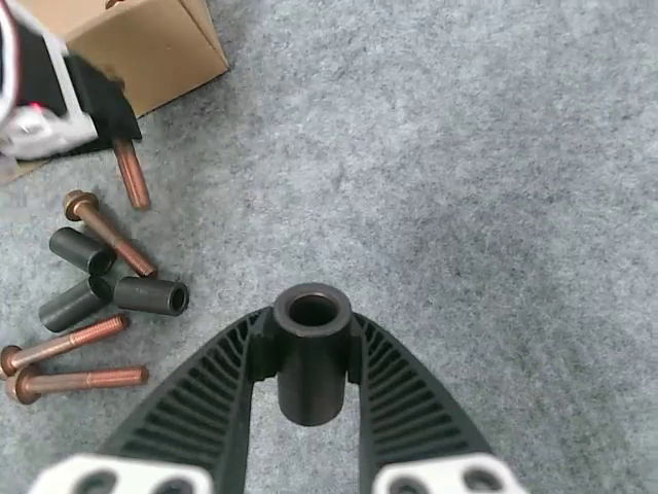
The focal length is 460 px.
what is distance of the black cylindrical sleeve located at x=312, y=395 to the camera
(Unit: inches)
around 5.0 inches
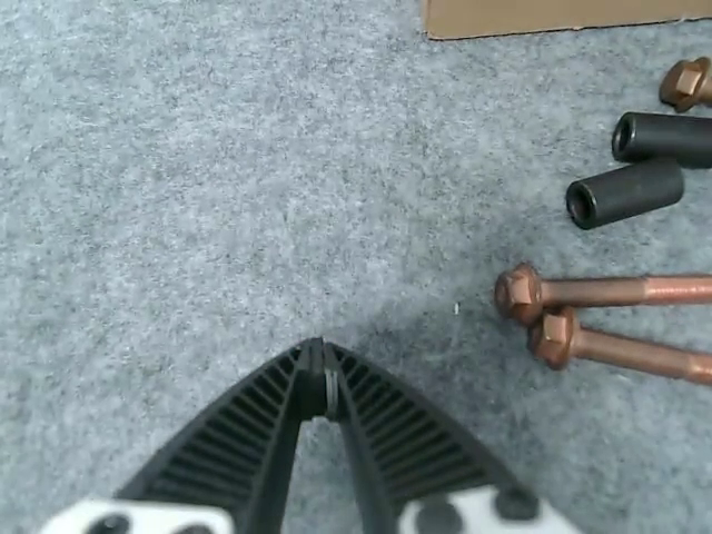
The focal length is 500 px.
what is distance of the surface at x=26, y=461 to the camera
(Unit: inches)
around 6.2 inches
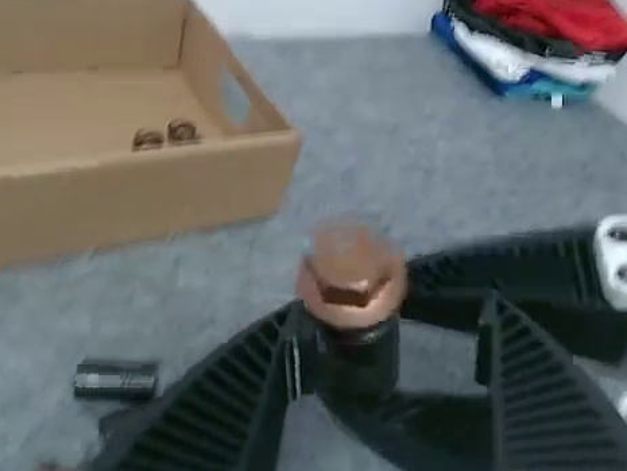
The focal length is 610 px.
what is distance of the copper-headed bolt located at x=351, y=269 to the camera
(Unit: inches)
around 4.8 inches
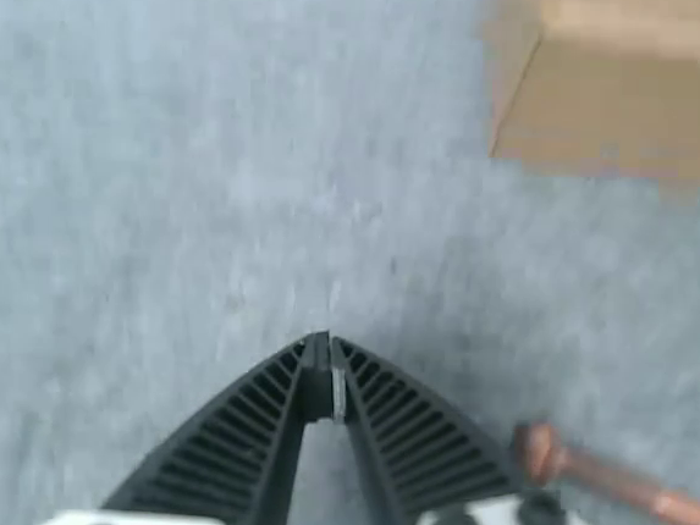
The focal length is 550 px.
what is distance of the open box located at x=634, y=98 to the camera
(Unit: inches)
around 8.4 inches
